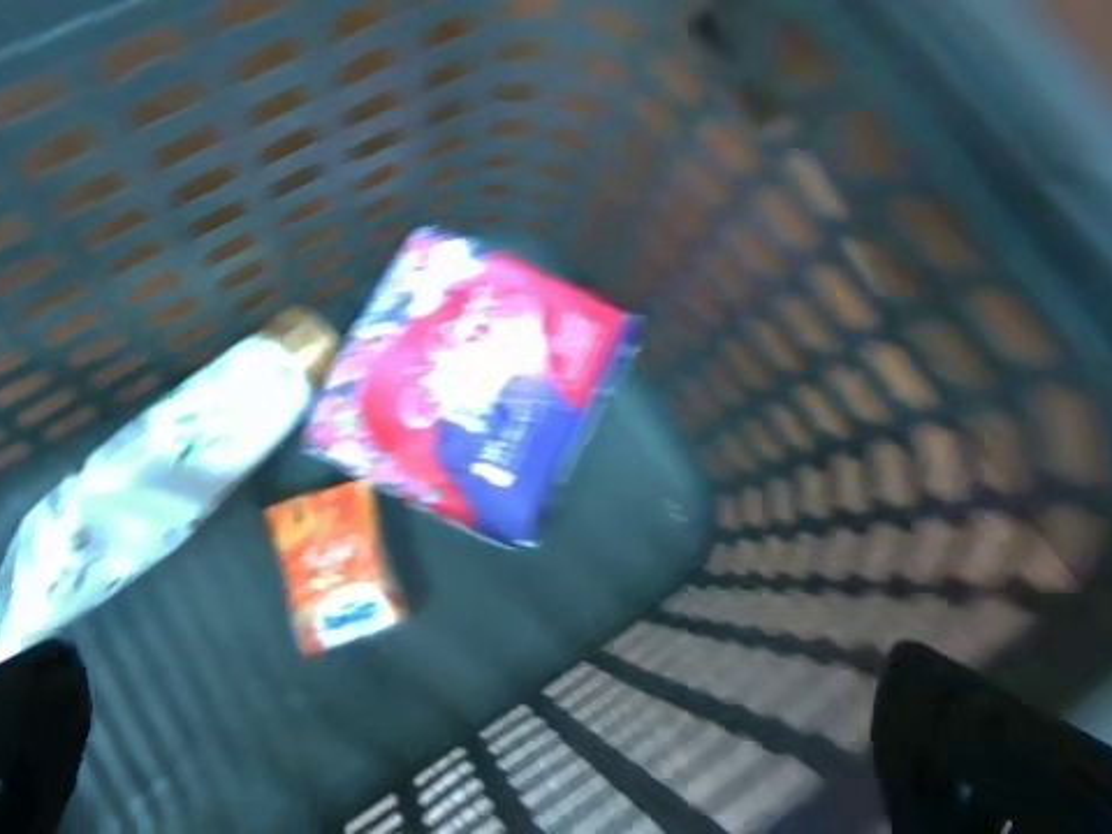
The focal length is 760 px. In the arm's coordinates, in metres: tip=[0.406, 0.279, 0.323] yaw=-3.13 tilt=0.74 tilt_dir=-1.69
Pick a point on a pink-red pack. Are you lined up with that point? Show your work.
Pink-red pack: pixel (466, 383)
Going straight down, the gripper lands at: (392, 642)
Gap right in the image ≈ 0.029 m
Gap up in the image ≈ 0.118 m
Image right, in the arm's axes = (cos(yaw), sin(yaw)) = (cos(-3.13), sin(-3.13)) = (-1.000, -0.012)
Image up, in the arm's axes = (-sin(yaw), cos(yaw)) = (0.012, -1.000)
Move = gap right * image right + gap up * image up = 0.029 * (-1.000, -0.012) + 0.118 * (0.012, -1.000) = (-0.028, -0.118) m
Goal = tip + move = (0.406, 0.279) + (-0.028, -0.118) = (0.378, 0.161) m
Distance to move = sqrt((-0.028)^2 + (-0.118)^2) = 0.121 m
Lined up (within 0.02 m)? 0.121 >= 0.02, so no
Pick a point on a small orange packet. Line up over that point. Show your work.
Small orange packet: pixel (332, 564)
Going straight down, the gripper lands at: (392, 642)
Gap right in the image ≈ -0.031 m
Gap up in the image ≈ 0.035 m
Image right, in the arm's axes = (cos(yaw), sin(yaw)) = (cos(-3.13), sin(-3.13)) = (-1.000, -0.012)
Image up, in the arm's axes = (-sin(yaw), cos(yaw)) = (0.012, -1.000)
Move = gap right * image right + gap up * image up = -0.031 * (-1.000, -0.012) + 0.035 * (0.012, -1.000) = (0.031, -0.035) m
Goal = tip + move = (0.406, 0.279) + (0.031, -0.035) = (0.437, 0.244) m
Distance to move = sqrt(0.031^2 + (-0.035)^2) = 0.047 m
Lined up before moving (within 0.02 m)? 0.047 >= 0.02, so no
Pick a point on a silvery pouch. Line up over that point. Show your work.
Silvery pouch: pixel (144, 473)
Going straight down, the gripper lands at: (392, 642)
Gap right in the image ≈ -0.116 m
Gap up in the image ≈ 0.073 m
Image right, in the arm's axes = (cos(yaw), sin(yaw)) = (cos(-3.13), sin(-3.13)) = (-1.000, -0.012)
Image up, in the arm's axes = (-sin(yaw), cos(yaw)) = (0.012, -1.000)
Move = gap right * image right + gap up * image up = -0.116 * (-1.000, -0.012) + 0.073 * (0.012, -1.000) = (0.117, -0.072) m
Goal = tip + move = (0.406, 0.279) + (0.117, -0.072) = (0.523, 0.207) m
Distance to move = sqrt(0.117^2 + (-0.072)^2) = 0.137 m
Lined up before moving (within 0.02 m)? 0.137 >= 0.02, so no
